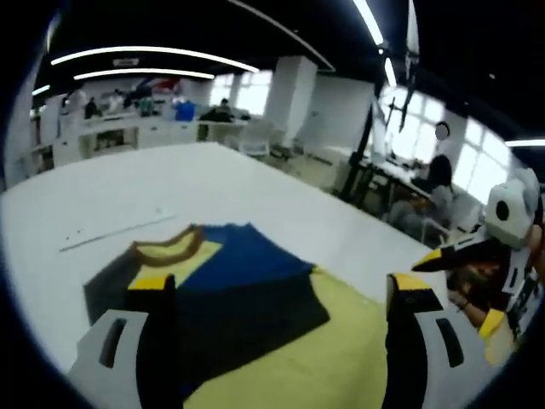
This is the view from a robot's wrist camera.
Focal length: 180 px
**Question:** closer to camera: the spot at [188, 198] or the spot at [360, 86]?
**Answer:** The spot at [188, 198]

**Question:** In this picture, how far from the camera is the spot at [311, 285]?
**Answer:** Approximately 0.24 m

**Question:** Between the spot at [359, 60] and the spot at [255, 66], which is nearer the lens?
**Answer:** The spot at [359, 60]

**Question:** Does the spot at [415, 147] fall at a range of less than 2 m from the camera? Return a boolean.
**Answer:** False

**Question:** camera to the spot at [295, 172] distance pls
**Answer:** Approximately 3.38 m

